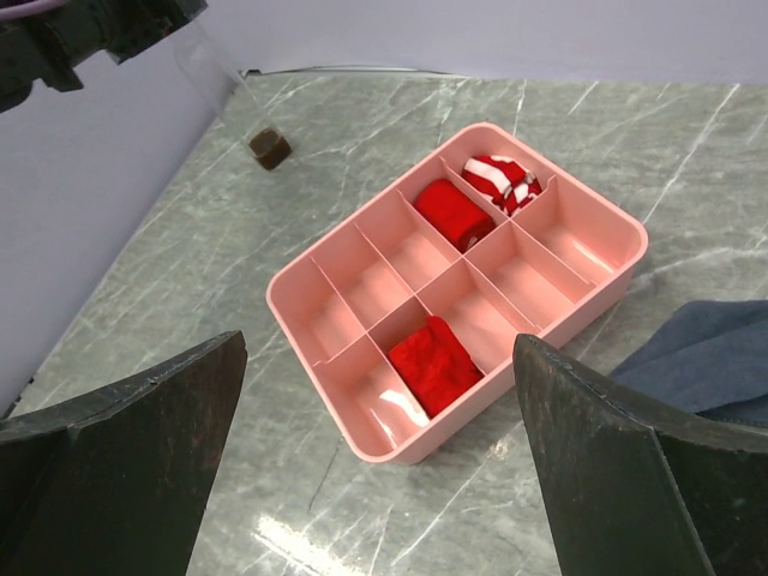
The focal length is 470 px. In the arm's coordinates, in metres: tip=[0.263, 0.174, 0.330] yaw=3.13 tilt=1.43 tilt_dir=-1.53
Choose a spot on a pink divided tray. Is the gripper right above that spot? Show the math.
Pink divided tray: pixel (556, 263)
Where the gripper would land: (518, 486)
Error right in the image ≈ 0.064 m
Error up in the image ≈ 0.180 m
Image right, in the arm's axes = (cos(yaw), sin(yaw)) = (cos(3.13), sin(3.13)) = (-1.000, 0.012)
Image up, in the arm's axes = (-sin(yaw), cos(yaw)) = (-0.012, -1.000)
Move = error right · image right + error up · image up = 0.064 · (-1.000, 0.012) + 0.180 · (-0.012, -1.000) = (-0.066, -0.179) m
New position = tip + move = (0.263, 0.174) + (-0.066, -0.179) = (0.197, -0.005) m
Length of the move = √((-0.066)² + (-0.179)²) = 0.191 m
Lined up (within 0.02 m)? 0.191 ≥ 0.02, so no
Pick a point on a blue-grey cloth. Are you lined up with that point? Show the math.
Blue-grey cloth: pixel (702, 365)
Where the gripper would land: (518, 486)
Error right in the image ≈ 0.162 m
Error up in the image ≈ 0.082 m
Image right, in the arm's axes = (cos(yaw), sin(yaw)) = (cos(3.13), sin(3.13)) = (-1.000, 0.012)
Image up, in the arm's axes = (-sin(yaw), cos(yaw)) = (-0.012, -1.000)
Move = error right · image right + error up · image up = 0.162 · (-1.000, 0.012) + 0.082 · (-0.012, -1.000) = (-0.163, -0.080) m
New position = tip + move = (0.263, 0.174) + (-0.163, -0.080) = (0.100, 0.094) m
Length of the move = √((-0.163)² + (-0.080)²) = 0.182 m
Lined up (within 0.02 m)? 0.182 ≥ 0.02, so no
